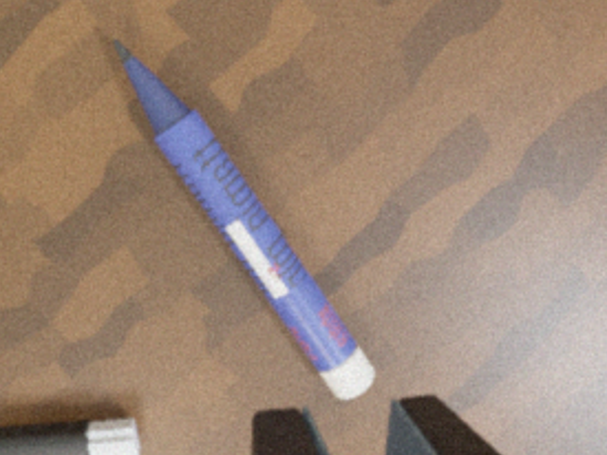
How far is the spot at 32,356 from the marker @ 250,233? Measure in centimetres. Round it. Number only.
8
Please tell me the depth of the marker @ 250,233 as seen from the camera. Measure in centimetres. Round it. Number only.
20
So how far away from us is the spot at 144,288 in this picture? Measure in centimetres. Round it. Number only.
21
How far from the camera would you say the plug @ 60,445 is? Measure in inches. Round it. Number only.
8
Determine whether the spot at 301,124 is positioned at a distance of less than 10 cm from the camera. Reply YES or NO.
NO
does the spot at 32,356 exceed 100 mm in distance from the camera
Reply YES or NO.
YES
